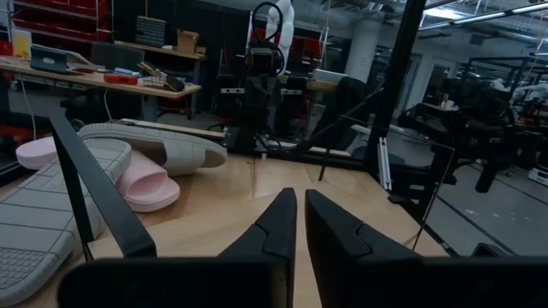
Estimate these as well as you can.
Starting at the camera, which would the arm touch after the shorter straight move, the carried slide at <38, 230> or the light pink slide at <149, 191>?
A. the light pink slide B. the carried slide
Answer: B. the carried slide
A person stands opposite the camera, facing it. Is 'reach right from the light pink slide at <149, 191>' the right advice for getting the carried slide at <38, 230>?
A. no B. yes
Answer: B. yes
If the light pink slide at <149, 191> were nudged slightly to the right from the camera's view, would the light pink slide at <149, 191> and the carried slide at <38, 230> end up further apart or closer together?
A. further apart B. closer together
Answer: A. further apart
